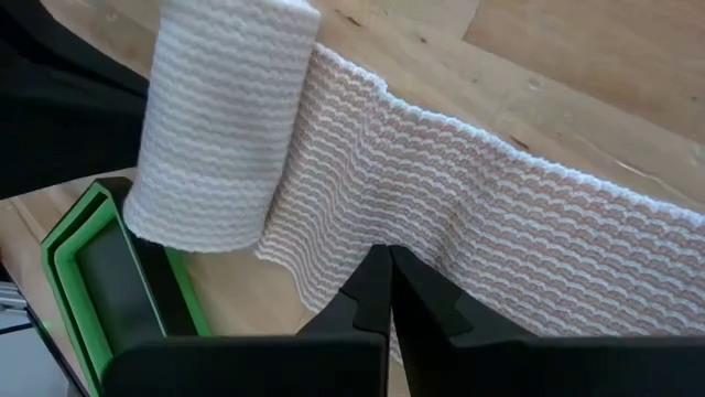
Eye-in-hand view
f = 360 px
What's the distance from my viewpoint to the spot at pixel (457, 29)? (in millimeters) 74 millimeters
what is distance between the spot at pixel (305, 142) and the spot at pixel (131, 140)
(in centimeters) 6.9 centimeters
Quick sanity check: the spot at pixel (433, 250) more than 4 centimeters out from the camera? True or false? true
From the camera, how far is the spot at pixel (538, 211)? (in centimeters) 7.1 centimeters
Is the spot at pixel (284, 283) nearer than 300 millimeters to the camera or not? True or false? true
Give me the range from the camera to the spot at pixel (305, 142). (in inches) 3.9 inches
